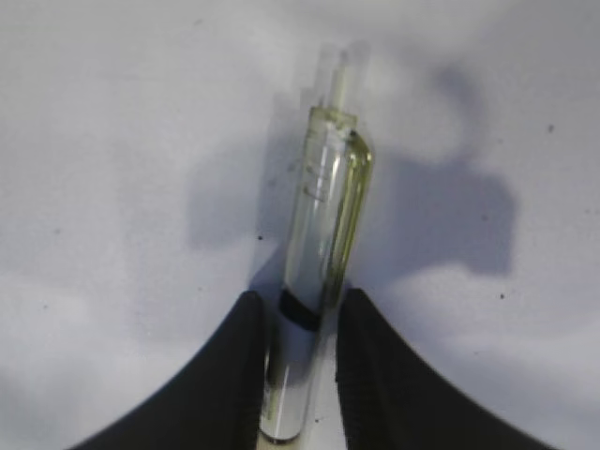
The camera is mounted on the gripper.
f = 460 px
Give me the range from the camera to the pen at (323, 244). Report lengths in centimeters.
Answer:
10.9
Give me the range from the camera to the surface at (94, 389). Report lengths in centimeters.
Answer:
13.2
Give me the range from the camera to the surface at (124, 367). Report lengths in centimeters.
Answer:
13.0
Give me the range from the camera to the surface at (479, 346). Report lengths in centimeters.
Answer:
12.2
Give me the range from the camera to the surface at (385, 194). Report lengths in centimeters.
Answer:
11.2
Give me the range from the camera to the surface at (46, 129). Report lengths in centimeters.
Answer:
11.3
